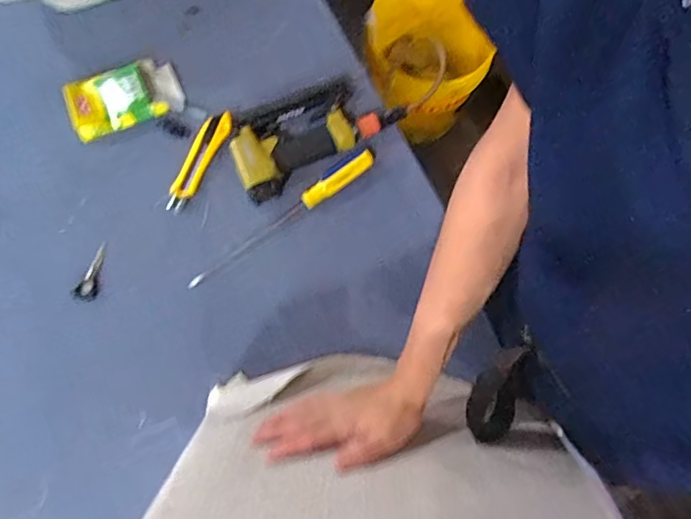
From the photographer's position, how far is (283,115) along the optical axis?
0.780 m

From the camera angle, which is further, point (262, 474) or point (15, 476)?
point (15, 476)

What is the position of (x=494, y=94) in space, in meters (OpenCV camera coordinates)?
(0.385, -0.425, 1.347)

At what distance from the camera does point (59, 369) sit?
704mm

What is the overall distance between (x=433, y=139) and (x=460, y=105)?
0.380ft

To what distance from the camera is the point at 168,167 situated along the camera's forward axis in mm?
781

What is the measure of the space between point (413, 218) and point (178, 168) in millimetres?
357

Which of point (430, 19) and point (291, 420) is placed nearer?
point (291, 420)

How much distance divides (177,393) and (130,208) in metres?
0.272

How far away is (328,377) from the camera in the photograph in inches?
26.98

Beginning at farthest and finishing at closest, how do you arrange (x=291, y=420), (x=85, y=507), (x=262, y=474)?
(x=85, y=507), (x=291, y=420), (x=262, y=474)

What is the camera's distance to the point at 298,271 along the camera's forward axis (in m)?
0.742

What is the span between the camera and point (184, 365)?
712mm

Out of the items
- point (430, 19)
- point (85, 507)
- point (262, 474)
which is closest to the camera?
point (262, 474)

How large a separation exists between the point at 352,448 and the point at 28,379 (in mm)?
462

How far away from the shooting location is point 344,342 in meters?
0.727

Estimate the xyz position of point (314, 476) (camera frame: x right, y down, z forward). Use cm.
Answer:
(-3.1, 21.4, 51.3)

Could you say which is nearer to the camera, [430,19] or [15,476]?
[15,476]

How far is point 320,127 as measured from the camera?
2.589ft

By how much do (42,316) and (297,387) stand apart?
36.8 centimetres

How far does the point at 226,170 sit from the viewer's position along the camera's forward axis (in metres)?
0.773

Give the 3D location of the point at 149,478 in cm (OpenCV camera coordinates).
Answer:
(-24.8, 27.7, 66.5)

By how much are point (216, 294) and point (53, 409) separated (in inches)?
9.91
